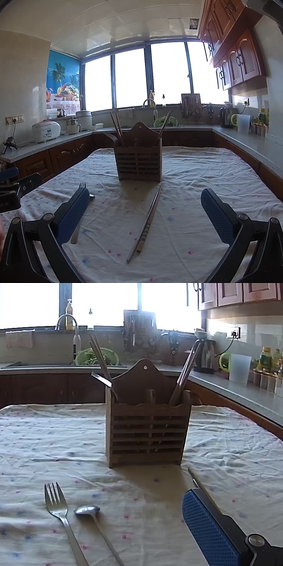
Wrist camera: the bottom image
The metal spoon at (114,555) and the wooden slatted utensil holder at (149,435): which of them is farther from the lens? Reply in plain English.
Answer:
Of the metal spoon at (114,555) and the wooden slatted utensil holder at (149,435), the more remote from the camera is the wooden slatted utensil holder.
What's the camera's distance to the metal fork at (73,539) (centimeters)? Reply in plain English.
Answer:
Relative to the camera, the metal fork at (73,539) sits at a depth of 24.2 cm.
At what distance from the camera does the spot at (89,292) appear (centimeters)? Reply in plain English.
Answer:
The spot at (89,292) appears at a camera distance of 184.0 cm.
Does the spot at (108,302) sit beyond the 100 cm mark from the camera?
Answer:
Yes.
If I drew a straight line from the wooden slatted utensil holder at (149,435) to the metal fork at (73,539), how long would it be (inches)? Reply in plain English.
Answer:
Going straight from the wooden slatted utensil holder at (149,435) to the metal fork at (73,539) covers 8.8 in.
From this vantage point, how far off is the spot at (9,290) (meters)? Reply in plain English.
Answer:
The depth of the spot at (9,290) is 1.665 m.
